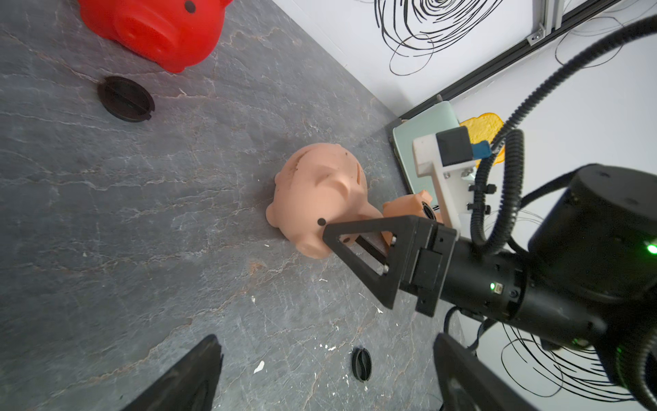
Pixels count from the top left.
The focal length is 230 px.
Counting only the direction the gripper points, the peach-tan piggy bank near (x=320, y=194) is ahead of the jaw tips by 4.9 in.
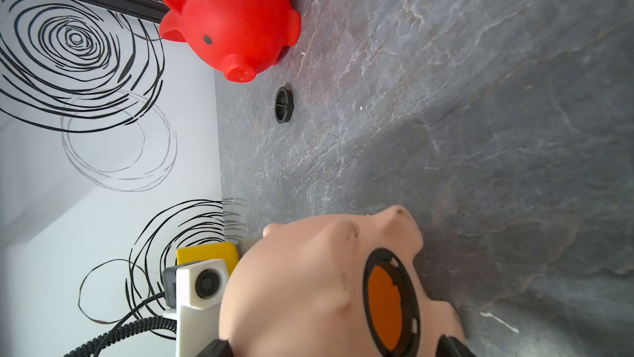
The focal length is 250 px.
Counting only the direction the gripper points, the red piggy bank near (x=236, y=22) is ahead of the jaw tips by 7.3 in.
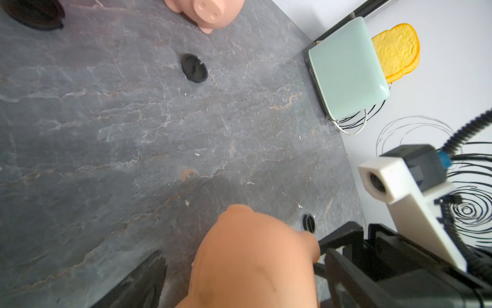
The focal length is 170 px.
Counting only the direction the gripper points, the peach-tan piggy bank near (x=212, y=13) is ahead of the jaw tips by 7.6 in.
